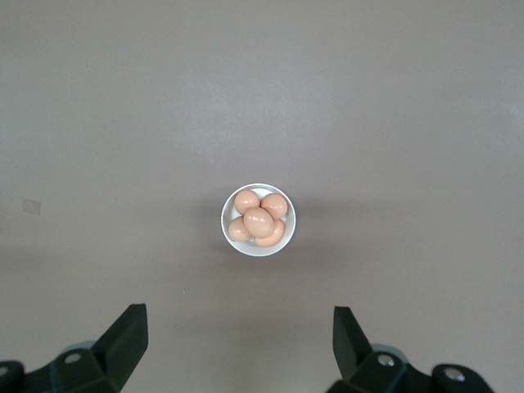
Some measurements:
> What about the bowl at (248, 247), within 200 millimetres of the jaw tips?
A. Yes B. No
B
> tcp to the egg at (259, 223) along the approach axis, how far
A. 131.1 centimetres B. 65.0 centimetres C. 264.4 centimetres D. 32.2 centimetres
D
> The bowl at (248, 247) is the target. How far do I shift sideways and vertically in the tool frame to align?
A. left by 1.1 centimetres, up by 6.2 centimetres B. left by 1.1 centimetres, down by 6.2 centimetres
B
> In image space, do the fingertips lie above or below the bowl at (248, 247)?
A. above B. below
B
